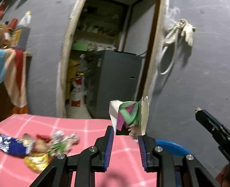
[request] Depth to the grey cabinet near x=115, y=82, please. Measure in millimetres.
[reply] 1179 mm.
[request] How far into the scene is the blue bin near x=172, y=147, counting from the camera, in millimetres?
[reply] 411 mm.
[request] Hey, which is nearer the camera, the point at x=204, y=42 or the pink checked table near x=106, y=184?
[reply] The pink checked table near x=106, y=184.
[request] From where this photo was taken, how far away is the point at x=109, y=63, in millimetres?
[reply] 1080 mm.
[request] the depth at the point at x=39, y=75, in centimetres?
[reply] 55.5 cm.
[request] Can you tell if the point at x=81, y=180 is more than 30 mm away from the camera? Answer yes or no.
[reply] Yes.
